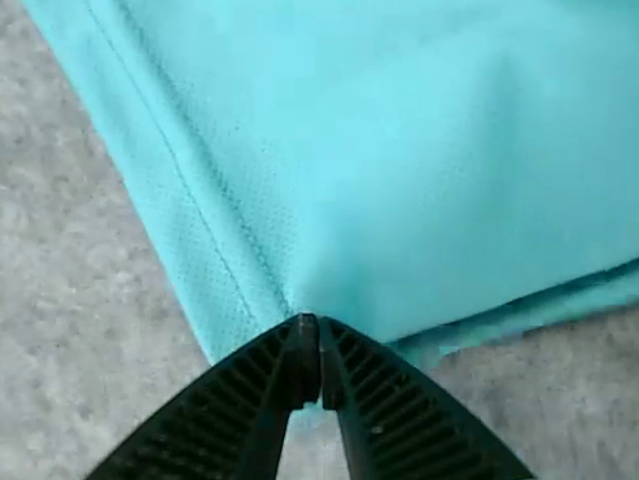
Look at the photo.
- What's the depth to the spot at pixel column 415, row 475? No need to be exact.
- roughly 3 in
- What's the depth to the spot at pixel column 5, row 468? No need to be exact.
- roughly 7 in
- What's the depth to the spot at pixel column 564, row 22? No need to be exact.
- roughly 4 in
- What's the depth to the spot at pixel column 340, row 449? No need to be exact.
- roughly 6 in
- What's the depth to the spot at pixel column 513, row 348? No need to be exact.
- roughly 5 in
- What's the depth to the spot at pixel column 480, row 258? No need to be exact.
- roughly 5 in
